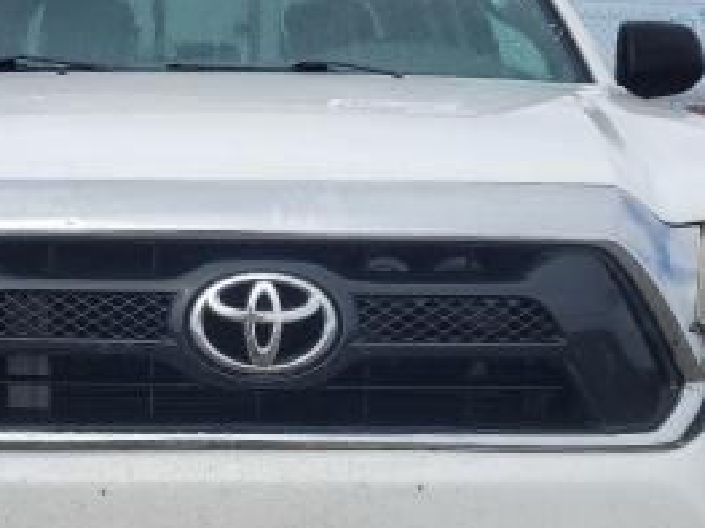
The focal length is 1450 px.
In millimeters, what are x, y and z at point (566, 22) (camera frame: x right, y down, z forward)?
(497, -561, 3456)

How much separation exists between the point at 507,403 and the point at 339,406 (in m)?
0.23

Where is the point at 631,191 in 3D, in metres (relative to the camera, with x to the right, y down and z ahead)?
(0.39, -0.10, 2.07)

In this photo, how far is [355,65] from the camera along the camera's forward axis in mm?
3224

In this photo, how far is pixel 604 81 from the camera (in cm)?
324

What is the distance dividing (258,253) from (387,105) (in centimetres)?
65

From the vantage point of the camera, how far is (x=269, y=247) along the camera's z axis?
1947 millimetres

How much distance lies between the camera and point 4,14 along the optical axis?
337 cm

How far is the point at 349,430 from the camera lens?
1.95 m

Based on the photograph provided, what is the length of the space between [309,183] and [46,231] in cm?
36

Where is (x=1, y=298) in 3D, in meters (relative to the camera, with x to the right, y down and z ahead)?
(-0.47, 0.05, 1.90)

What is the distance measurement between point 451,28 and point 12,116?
144 cm

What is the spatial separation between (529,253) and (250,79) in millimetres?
1063

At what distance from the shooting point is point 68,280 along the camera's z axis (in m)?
1.91

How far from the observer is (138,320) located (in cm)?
192

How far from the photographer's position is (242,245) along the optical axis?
6.37 feet

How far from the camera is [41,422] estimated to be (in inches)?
75.9

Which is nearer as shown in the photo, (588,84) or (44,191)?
(44,191)

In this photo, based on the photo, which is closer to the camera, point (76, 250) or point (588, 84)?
point (76, 250)

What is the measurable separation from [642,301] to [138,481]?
723 mm
